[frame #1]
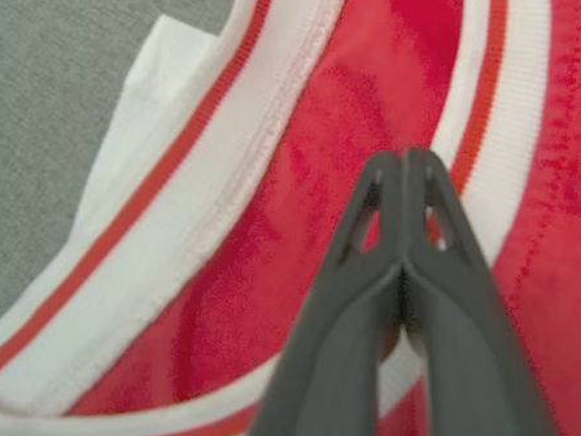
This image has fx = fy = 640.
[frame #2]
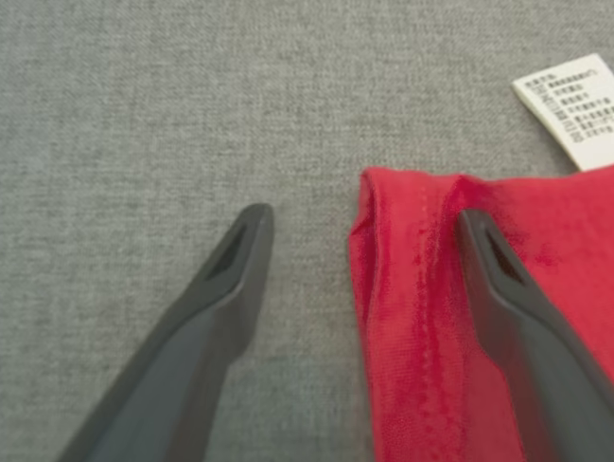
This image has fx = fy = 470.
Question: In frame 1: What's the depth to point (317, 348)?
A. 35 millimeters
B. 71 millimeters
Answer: B

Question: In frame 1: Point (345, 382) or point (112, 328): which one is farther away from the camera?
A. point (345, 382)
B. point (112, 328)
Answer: B

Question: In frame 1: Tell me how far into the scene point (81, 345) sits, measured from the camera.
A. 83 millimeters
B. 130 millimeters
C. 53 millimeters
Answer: B

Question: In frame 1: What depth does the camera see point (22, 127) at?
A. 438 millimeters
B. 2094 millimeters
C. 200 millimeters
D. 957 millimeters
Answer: C

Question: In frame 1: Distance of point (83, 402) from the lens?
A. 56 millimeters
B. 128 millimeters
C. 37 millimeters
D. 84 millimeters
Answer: B

